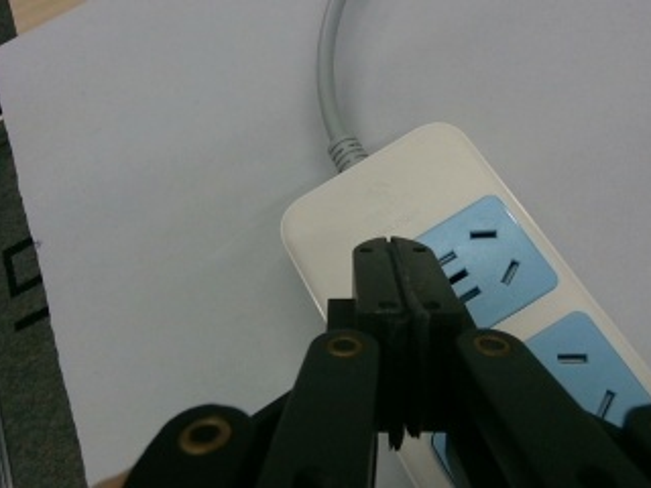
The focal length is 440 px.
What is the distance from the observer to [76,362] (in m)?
0.18

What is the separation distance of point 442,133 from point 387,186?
0.03m

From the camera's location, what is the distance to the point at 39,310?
1.02 m

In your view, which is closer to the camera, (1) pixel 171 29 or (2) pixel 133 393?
(2) pixel 133 393

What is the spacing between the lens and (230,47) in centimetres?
21.3

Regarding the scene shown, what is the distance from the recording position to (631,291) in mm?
145

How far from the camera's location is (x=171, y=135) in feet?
0.68

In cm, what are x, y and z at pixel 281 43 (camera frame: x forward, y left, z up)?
(20.6, 2.0, 9.3)

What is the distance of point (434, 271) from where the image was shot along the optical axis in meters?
0.09

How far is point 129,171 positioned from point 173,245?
4.5 cm

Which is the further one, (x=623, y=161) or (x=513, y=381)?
(x=623, y=161)

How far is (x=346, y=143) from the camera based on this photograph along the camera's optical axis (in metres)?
0.16

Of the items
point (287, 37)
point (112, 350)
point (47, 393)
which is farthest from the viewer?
point (47, 393)

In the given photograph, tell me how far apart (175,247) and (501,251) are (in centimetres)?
12.9

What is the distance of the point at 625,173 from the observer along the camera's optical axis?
0.511 ft

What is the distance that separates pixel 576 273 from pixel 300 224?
99mm

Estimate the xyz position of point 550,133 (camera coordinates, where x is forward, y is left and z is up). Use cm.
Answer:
(16.6, -8.8, 4.3)
